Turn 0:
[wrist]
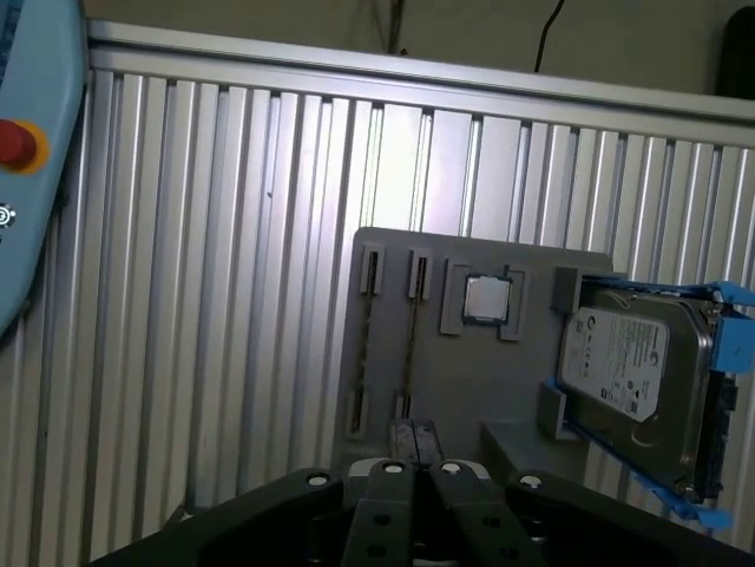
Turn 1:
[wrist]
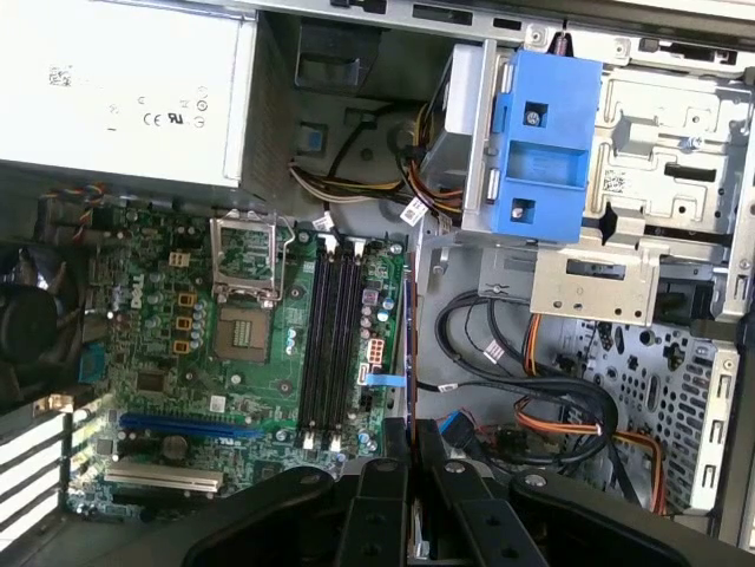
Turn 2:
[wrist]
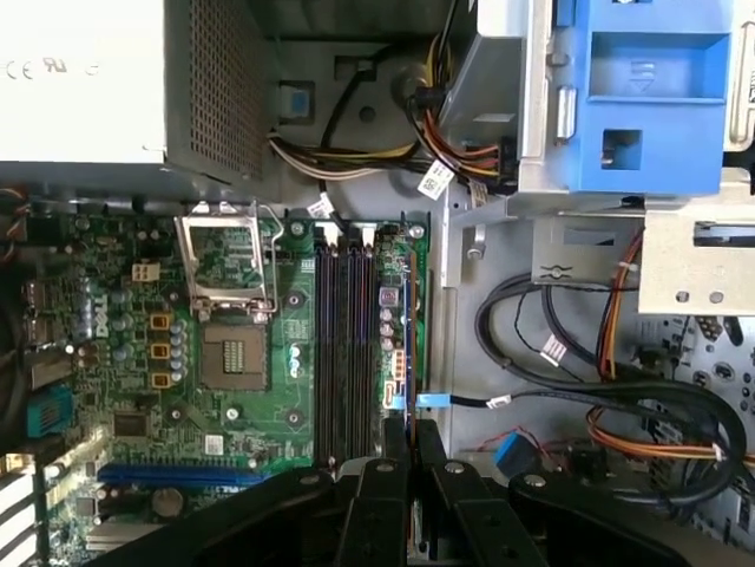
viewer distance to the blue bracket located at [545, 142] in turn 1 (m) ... 0.21
